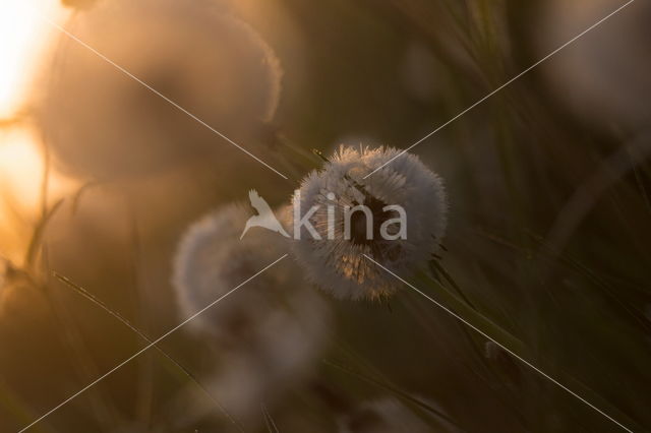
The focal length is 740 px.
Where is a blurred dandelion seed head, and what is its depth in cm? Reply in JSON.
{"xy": [373, 194], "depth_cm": 19.9}
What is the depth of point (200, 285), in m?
0.219
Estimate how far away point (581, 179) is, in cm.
20.8
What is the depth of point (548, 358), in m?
0.206
